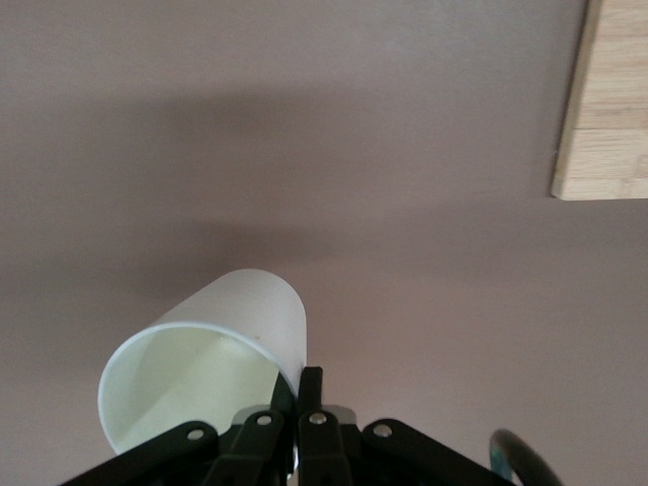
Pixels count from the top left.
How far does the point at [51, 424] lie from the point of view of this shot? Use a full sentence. The z-distance from the camera to the point at [51, 424] is 425 mm.
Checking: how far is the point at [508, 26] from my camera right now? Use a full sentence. The picture puts the point at [508, 26] at a depth of 267 mm.
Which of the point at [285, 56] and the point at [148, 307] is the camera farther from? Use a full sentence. Seen from the camera, of the point at [285, 56] and the point at [148, 307] the further one is the point at [148, 307].
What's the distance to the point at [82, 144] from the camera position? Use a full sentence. In camera coordinates, the point at [82, 144] has a depth of 300 mm.
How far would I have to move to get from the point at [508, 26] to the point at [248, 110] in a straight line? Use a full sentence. The actual distance between the point at [508, 26] and the point at [248, 110] is close to 191 mm.
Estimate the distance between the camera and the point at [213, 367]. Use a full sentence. In this image, the depth of the point at [213, 367] is roughly 208 mm.
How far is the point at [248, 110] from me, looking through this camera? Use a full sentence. From the viewpoint of this photo, the point at [248, 110] is 290 mm away.
